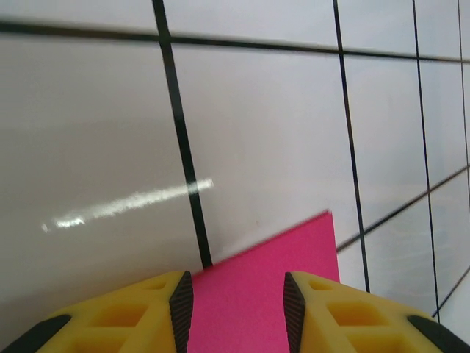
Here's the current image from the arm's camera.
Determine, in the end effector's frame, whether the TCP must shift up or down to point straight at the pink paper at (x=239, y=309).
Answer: Down.
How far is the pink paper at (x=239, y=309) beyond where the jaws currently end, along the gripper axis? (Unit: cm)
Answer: ~0.8 cm.
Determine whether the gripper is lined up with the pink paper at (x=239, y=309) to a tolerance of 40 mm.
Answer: Yes.
